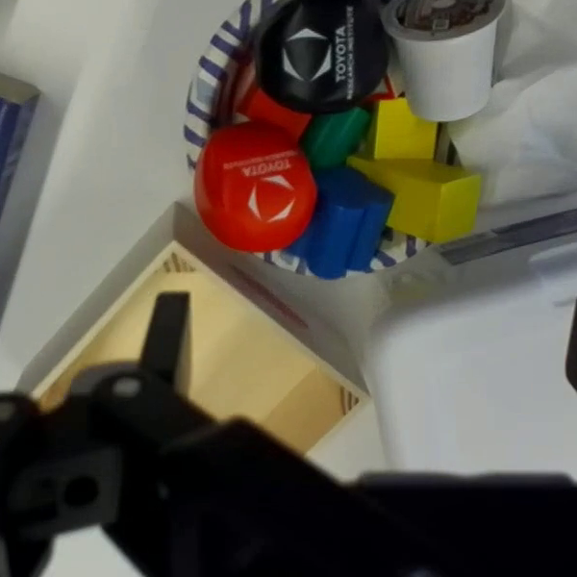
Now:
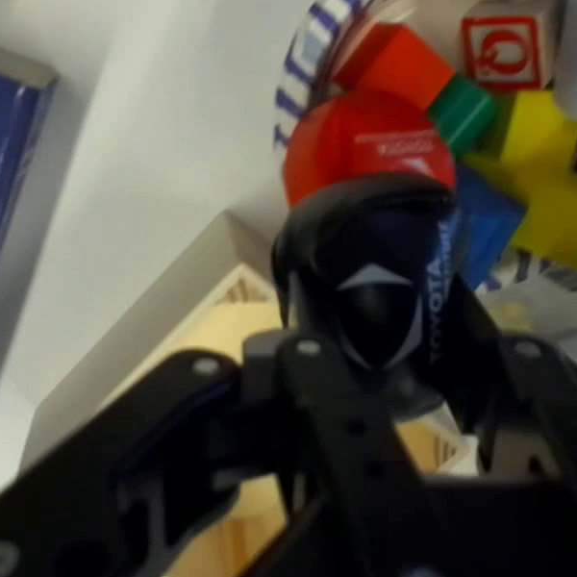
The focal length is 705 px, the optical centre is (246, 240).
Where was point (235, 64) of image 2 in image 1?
[178, 85]
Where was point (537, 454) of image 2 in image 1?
on the gripper
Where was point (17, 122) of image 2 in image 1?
[2, 130]
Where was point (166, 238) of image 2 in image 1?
[128, 227]
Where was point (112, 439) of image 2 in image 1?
on the gripper
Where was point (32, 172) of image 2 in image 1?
[19, 173]
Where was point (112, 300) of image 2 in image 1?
[85, 278]
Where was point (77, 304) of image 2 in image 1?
[57, 281]
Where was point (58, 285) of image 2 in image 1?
[41, 265]
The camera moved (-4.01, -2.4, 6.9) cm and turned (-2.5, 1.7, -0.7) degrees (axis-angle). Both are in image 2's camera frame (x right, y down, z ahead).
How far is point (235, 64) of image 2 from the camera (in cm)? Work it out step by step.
Match in image 1: (178, 85)
Lens distortion: small
With the camera's turn undone = (178, 85) rotated by (2.5, -1.7, 0.7) degrees = (158, 51)
Disparity in x = 158 - 235 = -77 px
Pixels from centre = 158 - 246 = -88 px
Depth = (focal length · move right - pixels from centre · move ahead) / disparity = (705 · (-4.01) - (-88) · 6.9) / (-77) = (-2827.05 - (-607.2)) / (-77) = -2219.85 / (-77) = 28.8 cm
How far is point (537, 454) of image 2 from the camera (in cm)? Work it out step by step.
Match in image 1: it moves with the camera, so can't triangulate
Estimated depth ≈ 9.7 cm
